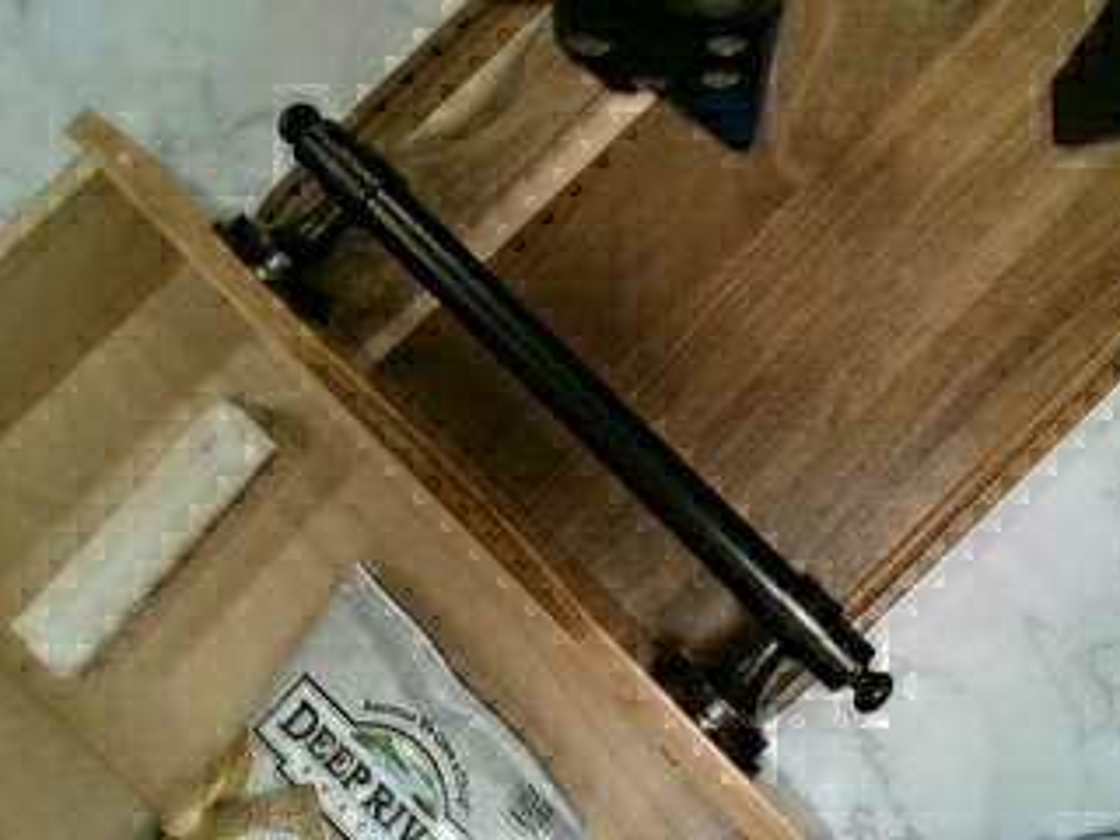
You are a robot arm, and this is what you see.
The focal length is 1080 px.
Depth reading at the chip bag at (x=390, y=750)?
396 mm.
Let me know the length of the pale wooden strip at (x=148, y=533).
114 mm.
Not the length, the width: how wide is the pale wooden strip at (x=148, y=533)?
29 mm.
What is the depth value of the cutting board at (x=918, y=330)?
452 mm.
